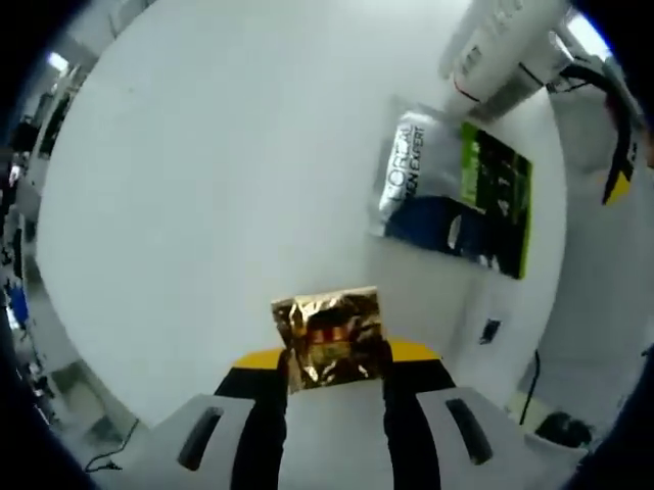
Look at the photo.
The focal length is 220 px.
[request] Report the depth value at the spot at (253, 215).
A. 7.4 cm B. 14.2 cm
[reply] B.
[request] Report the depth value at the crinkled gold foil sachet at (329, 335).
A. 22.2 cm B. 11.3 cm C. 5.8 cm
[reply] B.
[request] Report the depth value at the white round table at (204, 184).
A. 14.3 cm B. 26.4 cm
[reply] A.
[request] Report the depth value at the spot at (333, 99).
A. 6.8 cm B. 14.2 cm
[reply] B.
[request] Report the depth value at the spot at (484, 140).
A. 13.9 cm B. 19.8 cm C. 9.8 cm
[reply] A.
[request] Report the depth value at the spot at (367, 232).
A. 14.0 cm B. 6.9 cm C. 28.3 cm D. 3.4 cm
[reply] A.
